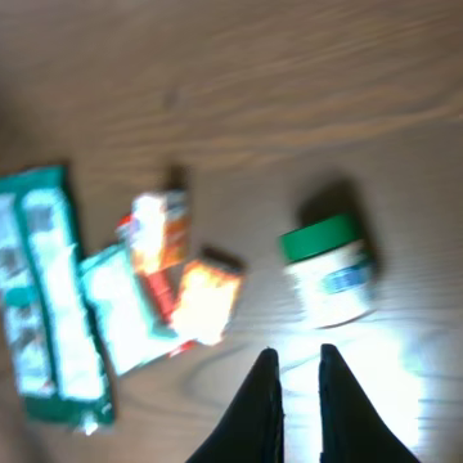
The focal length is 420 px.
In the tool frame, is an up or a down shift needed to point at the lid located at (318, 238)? down
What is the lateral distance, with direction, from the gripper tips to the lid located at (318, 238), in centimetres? right: 2.1 cm
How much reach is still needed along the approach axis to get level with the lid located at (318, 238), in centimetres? approximately 23.4 cm
